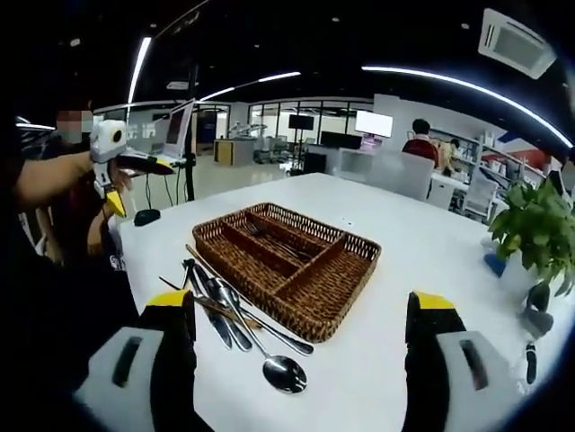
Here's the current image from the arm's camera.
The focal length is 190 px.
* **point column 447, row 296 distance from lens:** 28.6 cm.
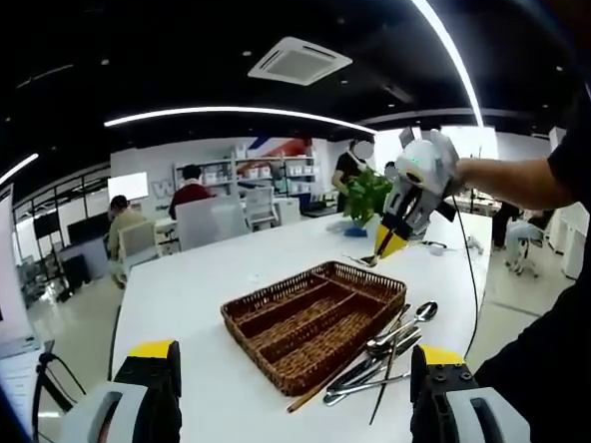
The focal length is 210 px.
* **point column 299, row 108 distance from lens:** 390.1 cm.
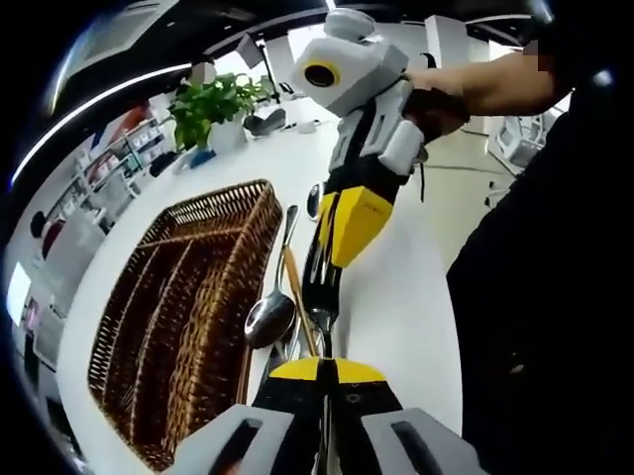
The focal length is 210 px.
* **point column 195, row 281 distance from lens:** 21.0 cm.
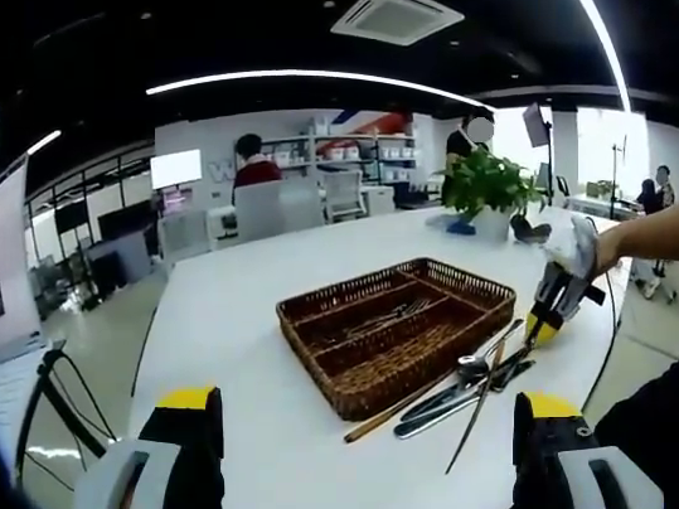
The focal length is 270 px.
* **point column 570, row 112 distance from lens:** 266.0 cm.
